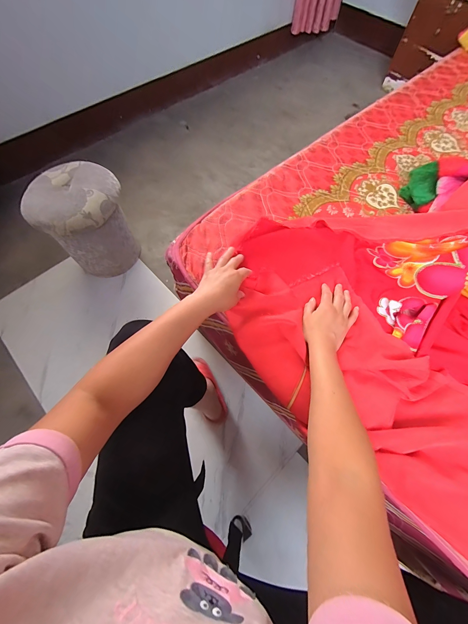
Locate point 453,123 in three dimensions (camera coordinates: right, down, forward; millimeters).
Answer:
(699, -600, 824)

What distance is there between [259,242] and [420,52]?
1728 mm

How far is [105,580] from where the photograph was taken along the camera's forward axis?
0.216 metres

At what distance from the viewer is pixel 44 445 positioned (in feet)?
0.846

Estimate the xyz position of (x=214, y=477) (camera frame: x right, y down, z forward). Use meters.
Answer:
(-0.059, 0.507, 0.791)

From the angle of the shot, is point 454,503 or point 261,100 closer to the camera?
point 454,503

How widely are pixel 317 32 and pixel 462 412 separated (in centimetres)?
222.1

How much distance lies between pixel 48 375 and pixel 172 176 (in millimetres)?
1024

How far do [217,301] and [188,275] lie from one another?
17.5cm

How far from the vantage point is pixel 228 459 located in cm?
81.3

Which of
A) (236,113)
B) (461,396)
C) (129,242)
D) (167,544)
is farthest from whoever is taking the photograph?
(236,113)

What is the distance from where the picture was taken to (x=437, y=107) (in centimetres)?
86.3

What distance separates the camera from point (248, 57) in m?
1.586

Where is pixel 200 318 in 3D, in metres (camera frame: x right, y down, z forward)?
(-0.056, 0.010, 0.433)

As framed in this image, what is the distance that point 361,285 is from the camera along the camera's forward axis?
1.883 feet

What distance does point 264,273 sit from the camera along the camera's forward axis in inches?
22.00

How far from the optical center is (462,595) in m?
0.465

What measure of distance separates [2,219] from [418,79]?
1.712 m

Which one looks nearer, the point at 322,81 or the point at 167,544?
the point at 167,544

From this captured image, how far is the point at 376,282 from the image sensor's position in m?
0.576

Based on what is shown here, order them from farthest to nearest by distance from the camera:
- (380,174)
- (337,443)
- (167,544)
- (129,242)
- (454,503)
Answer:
(129,242) > (380,174) > (454,503) > (337,443) > (167,544)

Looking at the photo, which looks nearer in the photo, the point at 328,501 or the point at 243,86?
the point at 328,501

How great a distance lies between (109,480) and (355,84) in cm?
224.6
